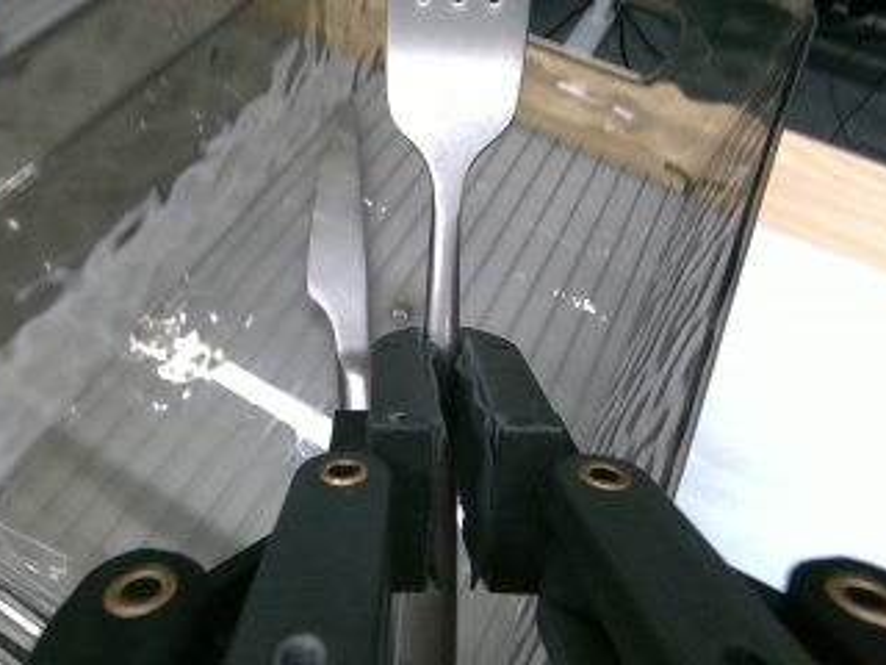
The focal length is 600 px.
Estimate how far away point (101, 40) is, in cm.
17.8
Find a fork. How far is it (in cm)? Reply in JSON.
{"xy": [455, 37], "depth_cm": 11.7}
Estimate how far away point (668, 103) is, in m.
0.236
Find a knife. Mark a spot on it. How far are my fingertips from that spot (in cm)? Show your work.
Where the fingertips would meet: pixel (426, 367), depth: about 11.2 cm
Knife: pixel (336, 261), depth: about 22.0 cm
Ahead = object depth - fingertip depth = 22.0 - 11.2 = 10.8 cm
Right of the fingertips: about -2.4 cm
Down from the fingertips: about -3.2 cm
Total distance = sqrt(ahead^2 + right^2 + down^2) = sqrt(10.8^2 + (-2.4)^2 + (-3.2)^2) = 11.5 cm
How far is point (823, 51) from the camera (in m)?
1.513
